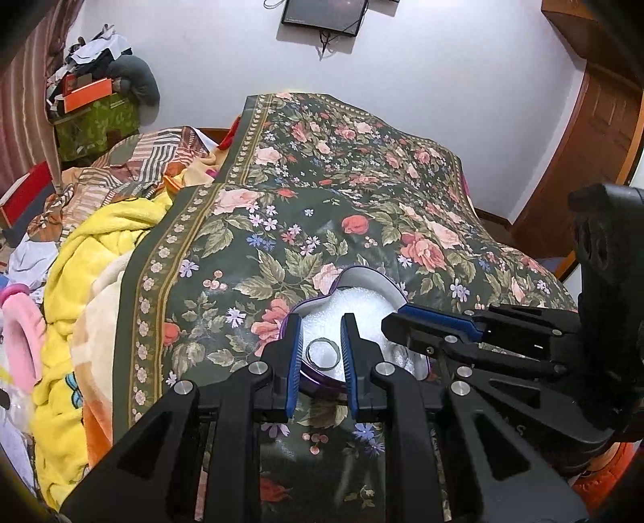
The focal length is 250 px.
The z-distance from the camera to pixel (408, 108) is 48 in.
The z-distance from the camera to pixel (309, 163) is 20 in.
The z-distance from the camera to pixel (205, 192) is 11 in.
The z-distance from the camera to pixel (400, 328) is 5 in.
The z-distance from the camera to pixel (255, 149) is 17 in.
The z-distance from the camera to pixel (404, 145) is 26 in.
